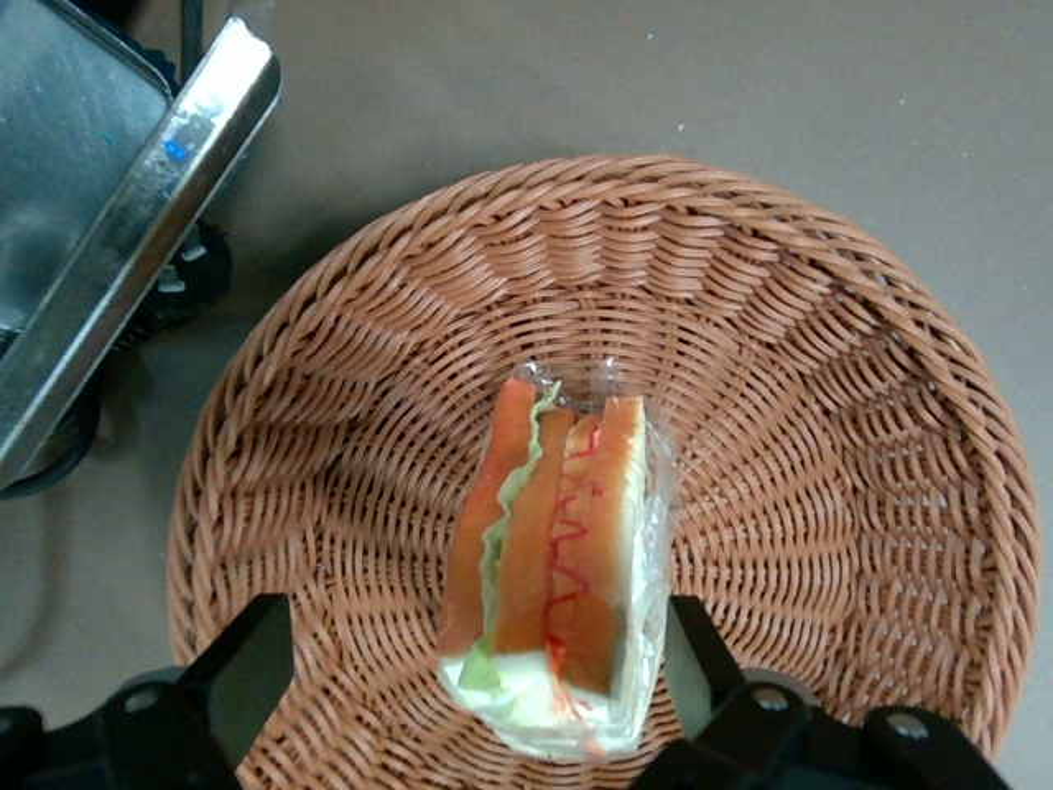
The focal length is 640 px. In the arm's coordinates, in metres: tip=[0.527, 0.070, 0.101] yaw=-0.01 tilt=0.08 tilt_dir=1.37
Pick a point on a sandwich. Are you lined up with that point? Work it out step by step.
Sandwich: at (565, 566)
Going straight down, the gripper lands at: (483, 608)
Gap right in the image ≈ 0.020 m
Gap up in the image ≈ 0.014 m
Image right, in the arm's axes = (cos(yaw), sin(yaw)) = (cos(-0.01), sin(-0.01)) = (1.000, -0.010)
Image up, in the arm's axes = (-sin(yaw), cos(yaw)) = (0.010, 1.000)
Move = gap right × image right + gap up × image up = 0.020 × (1.000, -0.010) + 0.014 × (0.010, 1.000) = (0.020, 0.014) m
Goal = tip + move = (0.527, 0.070) + (0.020, 0.014) = (0.547, 0.084) m
Length of the move = √(0.020² + 0.014²) = 0.024 m
Lined up (within 0.02 m)? 0.024 ≥ 0.02, so no
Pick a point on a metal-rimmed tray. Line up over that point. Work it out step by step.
Metal-rimmed tray: at (139, 264)
Going straight down, the gripper lands at: (483, 608)
Gap right in the image ≈ -0.097 m
Gap up in the image ≈ 0.091 m
Image right, in the arm's axes = (cos(yaw), sin(yaw)) = (cos(-0.01), sin(-0.01)) = (1.000, -0.010)
Image up, in the arm's axes = (-sin(yaw), cos(yaw)) = (0.010, 1.000)
Move = gap right × image right + gap up × image up = -0.097 × (1.000, -0.010) + 0.091 × (0.010, 1.000) = (-0.096, 0.092) m
Goal = tip + move = (0.527, 0.070) + (-0.096, 0.092) = (0.431, 0.162) m
Length of the move = √((-0.096)² + 0.092²) = 0.133 m
Lined up before the move (within 0.02 m)? 0.133 ≥ 0.02, so no
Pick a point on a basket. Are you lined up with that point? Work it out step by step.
Basket: at (830, 412)
Going straight down, the gripper lands at: (483, 608)
Gap right in the image ≈ 0.132 m
Gap up in the image ≈ 0.040 m
Image right, in the arm's axes = (cos(yaw), sin(yaw)) = (cos(-0.01), sin(-0.01)) = (1.000, -0.010)
Image up, in the arm's axes = (-sin(yaw), cos(yaw)) = (0.010, 1.000)
Move = gap right × image right + gap up × image up = 0.132 × (1.000, -0.010) + 0.040 × (0.010, 1.000) = (0.132, 0.039) m
Goal = tip + move = (0.527, 0.070) + (0.132, 0.039) = (0.659, 0.109) m
Length of the move = √(0.132² + 0.039²) = 0.138 m
Lined up (within 0.02 m)? 0.138 ≥ 0.02, so no
